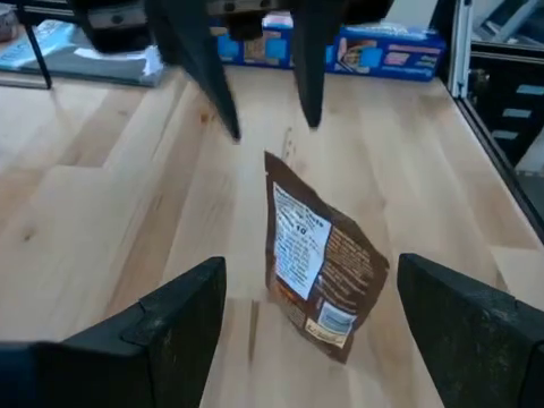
The arm's lateral step to align the jaws with the packet at (325,277) is 1.6 cm right.
In the eye-in-hand camera, the up/down gap between the gripper's aim and the packet at (325,277) is 4.3 cm down.
